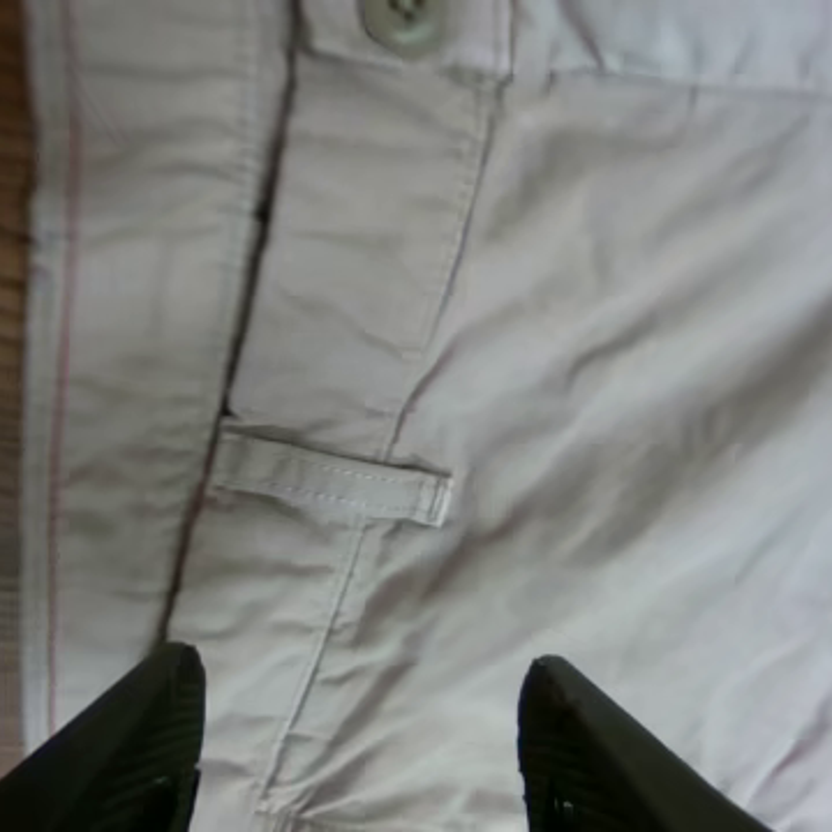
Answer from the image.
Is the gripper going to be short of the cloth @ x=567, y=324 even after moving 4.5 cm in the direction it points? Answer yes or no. yes
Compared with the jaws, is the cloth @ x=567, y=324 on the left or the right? Right, I think.
